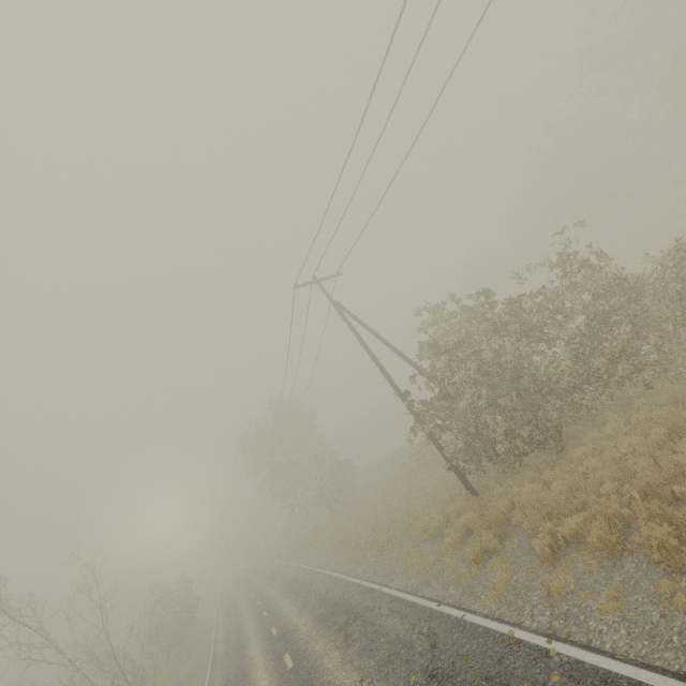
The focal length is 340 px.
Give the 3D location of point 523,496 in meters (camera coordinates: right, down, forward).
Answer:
(5.33, 4.54, 10.12)

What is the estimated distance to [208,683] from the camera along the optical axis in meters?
16.7

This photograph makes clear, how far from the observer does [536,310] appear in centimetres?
1273

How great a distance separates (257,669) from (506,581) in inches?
451

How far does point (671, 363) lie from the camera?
11.3 meters

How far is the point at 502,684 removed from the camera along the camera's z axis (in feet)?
18.3

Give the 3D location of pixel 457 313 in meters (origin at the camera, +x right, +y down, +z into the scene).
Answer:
(5.09, -1.31, 15.29)

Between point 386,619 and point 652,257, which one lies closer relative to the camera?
point 386,619

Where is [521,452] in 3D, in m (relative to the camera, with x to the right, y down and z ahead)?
(6.06, 3.73, 11.65)

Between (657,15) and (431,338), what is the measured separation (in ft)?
94.4

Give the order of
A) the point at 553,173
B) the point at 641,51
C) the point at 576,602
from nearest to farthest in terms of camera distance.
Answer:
the point at 576,602
the point at 641,51
the point at 553,173

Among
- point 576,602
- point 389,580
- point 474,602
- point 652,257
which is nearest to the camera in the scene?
point 576,602

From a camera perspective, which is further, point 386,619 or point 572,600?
point 386,619

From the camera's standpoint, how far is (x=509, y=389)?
1341 centimetres

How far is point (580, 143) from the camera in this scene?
102ft

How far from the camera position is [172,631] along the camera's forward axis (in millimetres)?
29328

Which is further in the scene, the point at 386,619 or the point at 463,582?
the point at 386,619

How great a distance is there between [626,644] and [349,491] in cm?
3367
